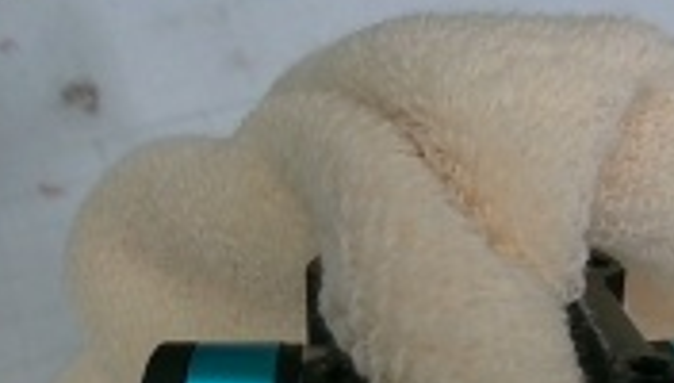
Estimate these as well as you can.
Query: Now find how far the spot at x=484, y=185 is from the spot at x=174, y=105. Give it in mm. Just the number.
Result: 277
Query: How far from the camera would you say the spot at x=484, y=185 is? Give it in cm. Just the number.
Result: 11.8
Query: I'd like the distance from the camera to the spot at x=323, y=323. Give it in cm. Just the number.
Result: 9.9
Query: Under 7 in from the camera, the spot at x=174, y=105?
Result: No
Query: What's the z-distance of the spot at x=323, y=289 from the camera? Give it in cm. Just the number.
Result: 10.2
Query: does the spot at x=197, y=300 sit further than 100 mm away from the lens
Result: Yes
